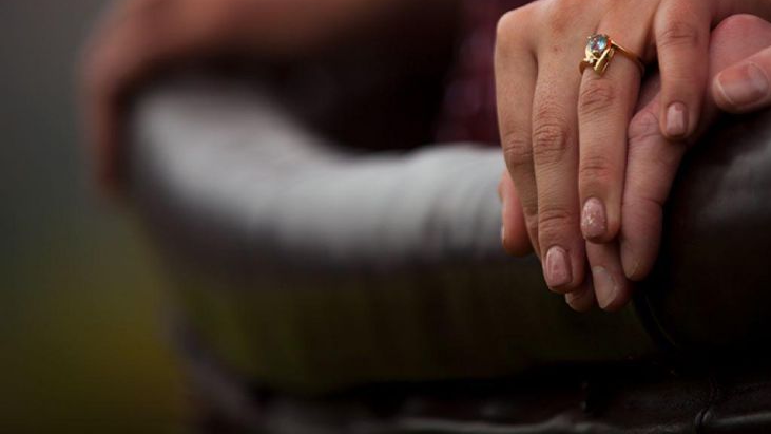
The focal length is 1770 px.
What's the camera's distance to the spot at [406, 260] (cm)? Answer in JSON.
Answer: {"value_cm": 70.3}
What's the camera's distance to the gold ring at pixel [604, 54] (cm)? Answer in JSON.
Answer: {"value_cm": 56.4}
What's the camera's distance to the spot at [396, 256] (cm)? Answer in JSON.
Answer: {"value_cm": 71.2}
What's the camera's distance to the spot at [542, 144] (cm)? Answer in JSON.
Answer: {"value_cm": 56.9}
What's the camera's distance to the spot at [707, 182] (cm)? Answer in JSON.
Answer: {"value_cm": 54.5}
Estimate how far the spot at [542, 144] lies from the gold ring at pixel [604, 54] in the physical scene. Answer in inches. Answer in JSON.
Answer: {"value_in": 1.4}
